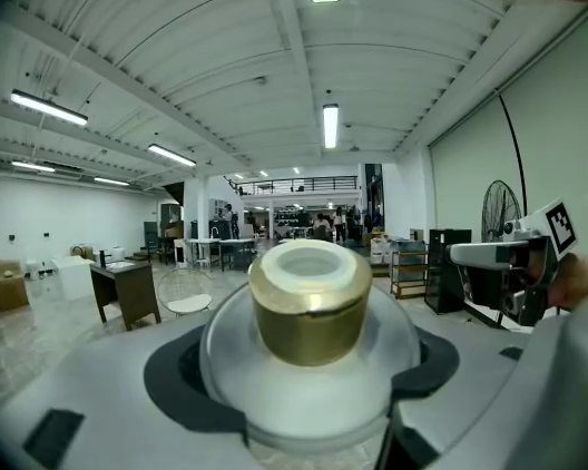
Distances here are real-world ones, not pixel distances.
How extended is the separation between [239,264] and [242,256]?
8.72 inches

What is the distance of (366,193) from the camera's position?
16.908ft

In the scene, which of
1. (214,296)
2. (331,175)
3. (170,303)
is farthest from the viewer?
(331,175)

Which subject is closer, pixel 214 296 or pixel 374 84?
pixel 374 84

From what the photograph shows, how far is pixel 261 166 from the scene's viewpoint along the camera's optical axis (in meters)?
4.288

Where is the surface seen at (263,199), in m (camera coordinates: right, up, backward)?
(-1.007, 1.139, -5.391)

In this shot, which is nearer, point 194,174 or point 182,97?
point 182,97

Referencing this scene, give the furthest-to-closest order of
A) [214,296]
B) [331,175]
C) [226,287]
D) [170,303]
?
[331,175] > [226,287] > [214,296] > [170,303]

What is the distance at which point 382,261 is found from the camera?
11.986 feet

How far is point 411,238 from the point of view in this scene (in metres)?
2.922

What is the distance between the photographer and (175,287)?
2.735 m

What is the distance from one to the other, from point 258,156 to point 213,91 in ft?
7.788

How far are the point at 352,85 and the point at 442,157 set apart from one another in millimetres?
1950

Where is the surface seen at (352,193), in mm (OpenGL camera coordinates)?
(1920, 1369, -5217)

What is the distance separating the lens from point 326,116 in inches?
73.37

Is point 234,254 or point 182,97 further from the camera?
point 234,254

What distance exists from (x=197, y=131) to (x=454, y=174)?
4262 millimetres

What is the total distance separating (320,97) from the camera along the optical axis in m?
1.892

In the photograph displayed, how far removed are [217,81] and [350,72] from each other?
160.9 centimetres

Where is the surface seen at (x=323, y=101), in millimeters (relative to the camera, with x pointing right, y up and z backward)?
(401, 1916, -1984)

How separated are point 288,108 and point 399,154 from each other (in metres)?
2.826

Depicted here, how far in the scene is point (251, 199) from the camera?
539.7 centimetres

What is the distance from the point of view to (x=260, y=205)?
17.893 feet
